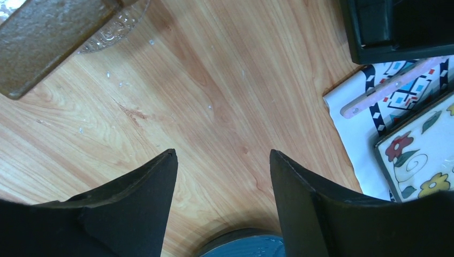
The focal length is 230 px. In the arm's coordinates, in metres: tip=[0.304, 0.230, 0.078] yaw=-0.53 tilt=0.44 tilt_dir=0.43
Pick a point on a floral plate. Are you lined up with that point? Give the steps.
Floral plate: at (415, 151)
Spot straight below the gripper: (200, 113)
Offset right in the image ~ 0.258 m
Offset up in the image ~ -0.079 m
Image right, in the arm's axes = (cos(yaw), sin(yaw)) = (cos(-0.53), sin(-0.53)) = (0.863, -0.506)
Image up, in the arm's axes = (-sin(yaw), cos(yaw)) = (0.506, 0.863)
Move = offset right * image right + offset up * image up = 0.258 * (0.863, -0.506) + (-0.079) * (0.506, 0.863) = (0.183, -0.199) m
New position = tip + move = (0.304, 0.230) + (0.183, -0.199) = (0.487, 0.031) m
Length of the move = sqrt(0.183**2 + (-0.199)**2) = 0.270 m
Lined up (within 0.02 m)? 0.270 >= 0.02, so no
